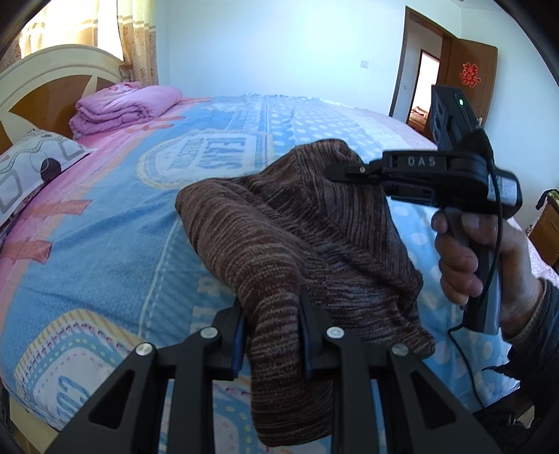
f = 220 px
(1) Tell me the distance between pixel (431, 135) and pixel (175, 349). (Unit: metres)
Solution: Straight line: 3.307 metres.
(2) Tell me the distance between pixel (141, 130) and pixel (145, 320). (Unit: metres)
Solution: Straight line: 0.688 metres.
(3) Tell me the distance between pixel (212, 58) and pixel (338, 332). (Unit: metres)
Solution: Straight line: 2.468 metres.
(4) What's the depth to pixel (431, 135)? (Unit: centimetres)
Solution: Roughly 223.2 centimetres from the viewpoint.
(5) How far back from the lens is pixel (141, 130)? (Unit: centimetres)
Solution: 58.1 centimetres.
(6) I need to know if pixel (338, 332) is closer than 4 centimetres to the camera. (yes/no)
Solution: No.
